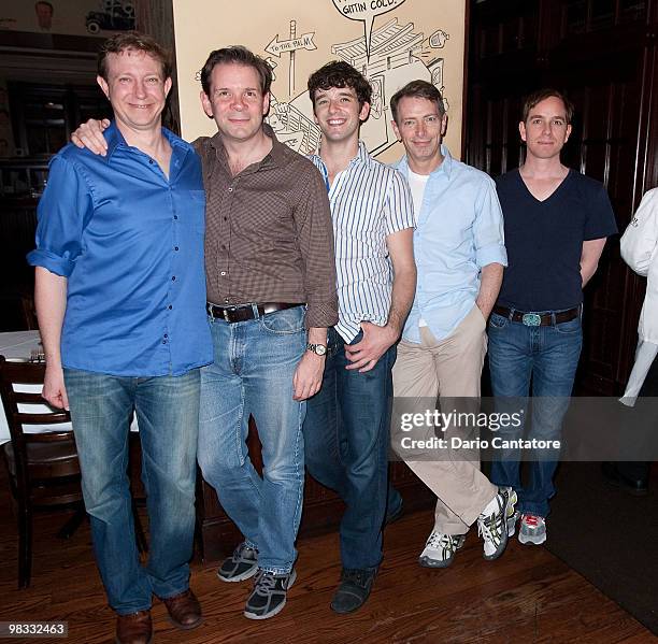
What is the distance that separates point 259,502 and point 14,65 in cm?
932

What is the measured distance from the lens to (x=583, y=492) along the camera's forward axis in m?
2.88

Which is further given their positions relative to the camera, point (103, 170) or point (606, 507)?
point (606, 507)

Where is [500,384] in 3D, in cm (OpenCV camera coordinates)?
(64, 23, 239)

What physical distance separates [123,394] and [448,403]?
1088 mm

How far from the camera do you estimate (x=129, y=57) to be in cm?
168

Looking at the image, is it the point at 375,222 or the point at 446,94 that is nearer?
the point at 375,222

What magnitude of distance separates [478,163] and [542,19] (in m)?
1.12

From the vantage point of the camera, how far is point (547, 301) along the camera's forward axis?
2266mm

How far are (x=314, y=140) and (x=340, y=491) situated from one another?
1294 millimetres

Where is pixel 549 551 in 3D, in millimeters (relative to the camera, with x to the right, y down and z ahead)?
(837, 868, 2434)

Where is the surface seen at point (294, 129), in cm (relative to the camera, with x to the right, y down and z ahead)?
(-13, -72, 240)

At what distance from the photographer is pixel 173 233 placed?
1734 mm

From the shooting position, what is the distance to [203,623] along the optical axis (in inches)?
81.2

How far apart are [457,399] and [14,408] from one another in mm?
1509

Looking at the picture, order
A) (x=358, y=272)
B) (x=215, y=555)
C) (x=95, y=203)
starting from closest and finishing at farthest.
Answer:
(x=95, y=203), (x=358, y=272), (x=215, y=555)

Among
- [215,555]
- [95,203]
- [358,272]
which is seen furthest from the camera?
[215,555]

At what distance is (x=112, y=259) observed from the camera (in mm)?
1696

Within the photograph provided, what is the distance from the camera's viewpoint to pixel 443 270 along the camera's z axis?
2148 mm

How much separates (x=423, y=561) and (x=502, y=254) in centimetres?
115

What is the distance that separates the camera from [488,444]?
3322 mm

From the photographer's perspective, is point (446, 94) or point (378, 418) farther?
point (446, 94)

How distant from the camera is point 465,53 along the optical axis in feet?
8.63
